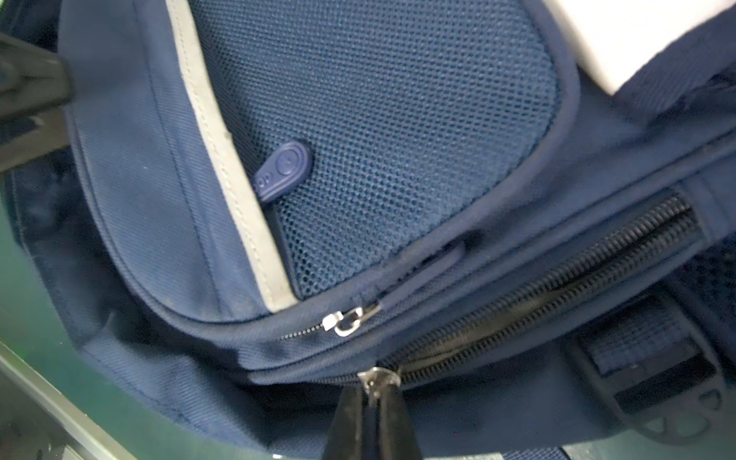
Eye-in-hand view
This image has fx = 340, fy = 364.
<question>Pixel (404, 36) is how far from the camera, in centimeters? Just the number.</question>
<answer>9.4</answer>
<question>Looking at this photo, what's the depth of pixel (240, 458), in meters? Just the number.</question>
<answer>0.216</answer>
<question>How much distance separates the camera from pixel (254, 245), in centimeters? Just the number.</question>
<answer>10.2</answer>
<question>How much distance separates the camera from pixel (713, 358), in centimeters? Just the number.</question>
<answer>10.3</answer>
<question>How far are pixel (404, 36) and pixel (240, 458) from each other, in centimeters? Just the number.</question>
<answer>23.6</answer>
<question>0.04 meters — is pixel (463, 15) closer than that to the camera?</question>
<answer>no</answer>
